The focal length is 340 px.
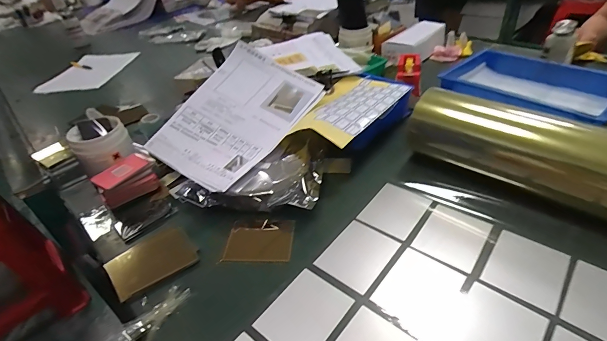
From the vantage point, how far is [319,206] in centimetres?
54.3

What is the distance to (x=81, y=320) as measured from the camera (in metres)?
1.285

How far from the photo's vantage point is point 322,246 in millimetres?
483

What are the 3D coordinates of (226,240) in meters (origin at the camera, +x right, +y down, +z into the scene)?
(-0.115, 0.105, 0.508)

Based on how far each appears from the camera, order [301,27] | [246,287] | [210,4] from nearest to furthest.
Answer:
1. [246,287]
2. [301,27]
3. [210,4]

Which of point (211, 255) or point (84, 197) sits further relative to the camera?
point (84, 197)

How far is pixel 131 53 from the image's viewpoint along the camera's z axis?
1203mm

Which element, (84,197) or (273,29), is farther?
(273,29)

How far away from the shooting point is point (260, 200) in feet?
1.770

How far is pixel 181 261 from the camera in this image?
1.573ft

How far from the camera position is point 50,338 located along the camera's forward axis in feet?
4.018

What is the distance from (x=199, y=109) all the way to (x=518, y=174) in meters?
0.568

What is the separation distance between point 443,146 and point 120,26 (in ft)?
5.367

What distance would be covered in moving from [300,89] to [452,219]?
1.179 feet

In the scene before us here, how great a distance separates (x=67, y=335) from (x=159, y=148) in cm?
107.7

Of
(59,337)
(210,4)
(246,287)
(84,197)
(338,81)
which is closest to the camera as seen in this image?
(246,287)

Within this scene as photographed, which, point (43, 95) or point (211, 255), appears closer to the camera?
point (211, 255)

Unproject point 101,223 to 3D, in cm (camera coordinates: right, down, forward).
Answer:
(-34.5, 9.1, 57.7)

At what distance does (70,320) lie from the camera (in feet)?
4.214

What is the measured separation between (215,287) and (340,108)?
0.364 metres

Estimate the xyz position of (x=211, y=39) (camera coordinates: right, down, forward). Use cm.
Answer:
(-31.4, -44.7, 115.2)

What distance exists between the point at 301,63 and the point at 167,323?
2.129ft

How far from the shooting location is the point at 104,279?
0.726 metres
